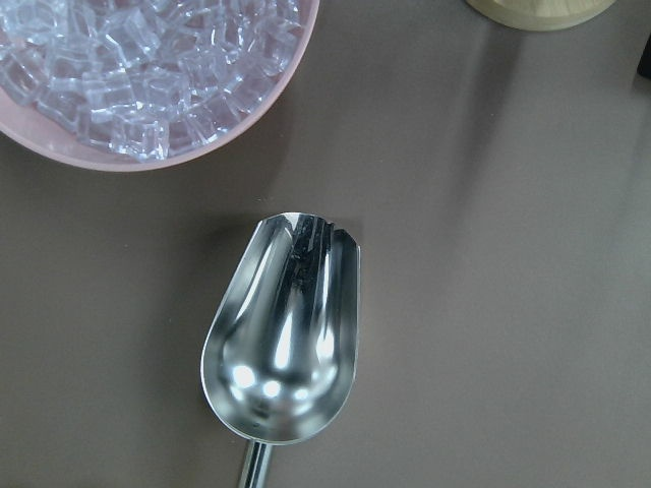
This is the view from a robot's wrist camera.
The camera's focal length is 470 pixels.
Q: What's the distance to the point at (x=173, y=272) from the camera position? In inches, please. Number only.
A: 13
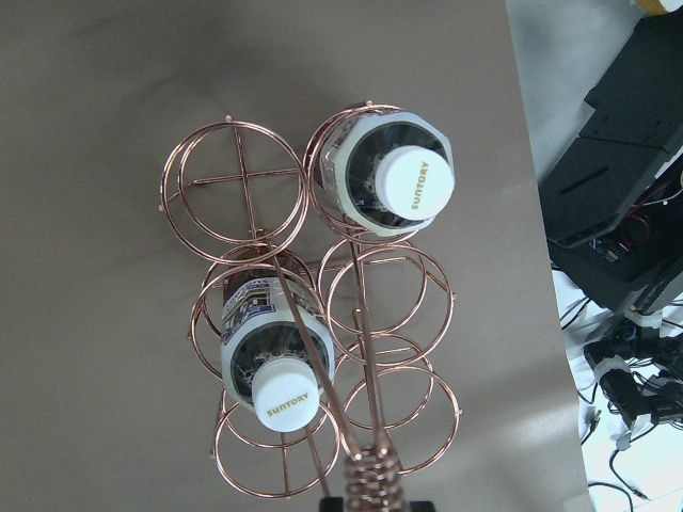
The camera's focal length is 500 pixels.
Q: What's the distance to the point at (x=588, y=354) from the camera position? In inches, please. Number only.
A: 25
